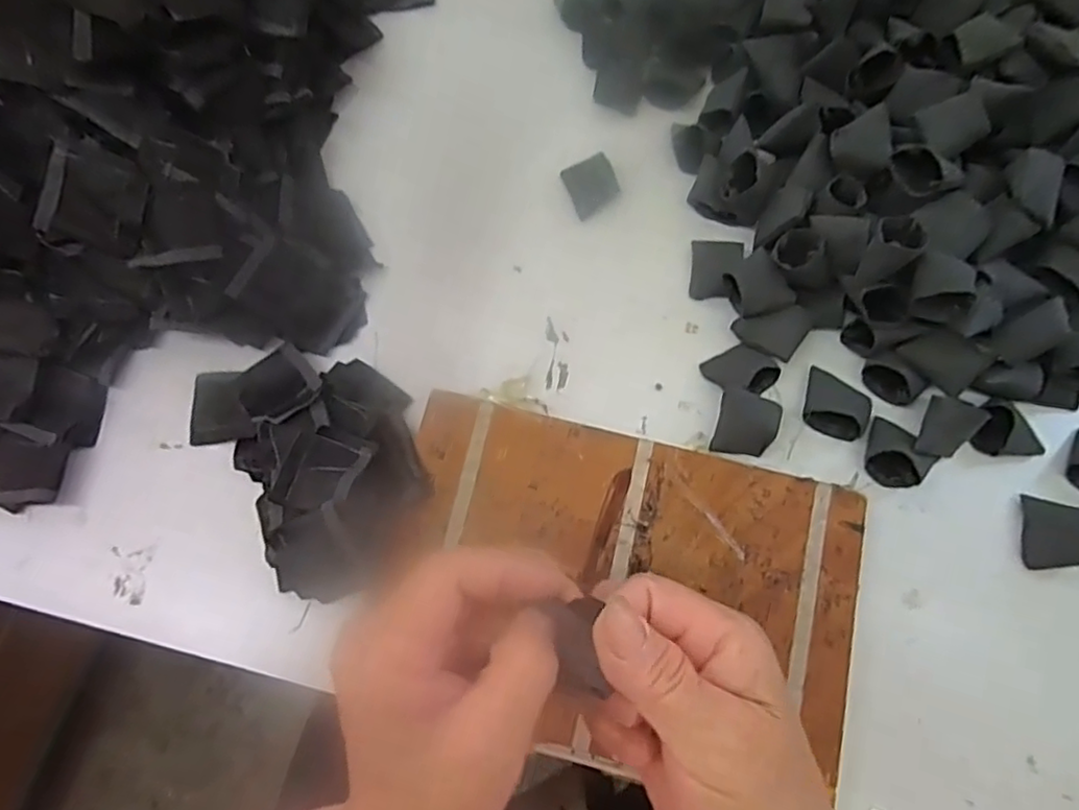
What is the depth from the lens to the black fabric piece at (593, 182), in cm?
47.1
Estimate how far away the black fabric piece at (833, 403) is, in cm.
41.1
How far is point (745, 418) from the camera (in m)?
0.40
